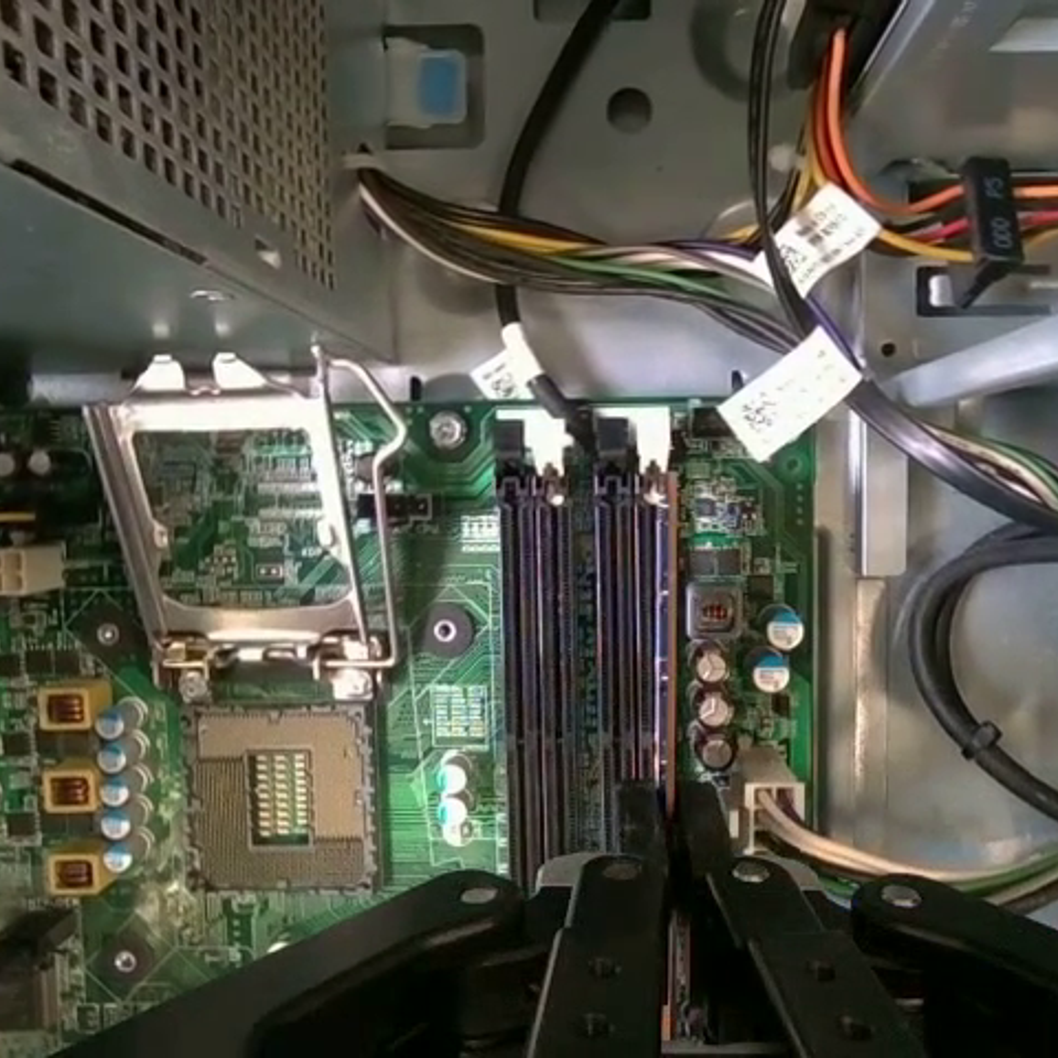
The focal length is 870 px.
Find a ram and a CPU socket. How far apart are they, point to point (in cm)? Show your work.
Ram: at (666, 638), depth ≈ 17.9 cm
CPU socket: at (274, 794), depth ≈ 19.2 cm
Offset in the image plane ≈ 9.3 cm
Depth offset = 19.2 - 17.9 = 1.3 cm
Total distance = sqrt(offset in the image plane^2 + depth offset^2) = sqrt(9.3^2 + 1.3^2) = 9.4 cm
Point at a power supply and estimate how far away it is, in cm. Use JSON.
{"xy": [120, 133], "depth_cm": 8.8}
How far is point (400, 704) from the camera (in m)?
0.191
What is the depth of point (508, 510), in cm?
18.2
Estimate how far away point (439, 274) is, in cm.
19.3
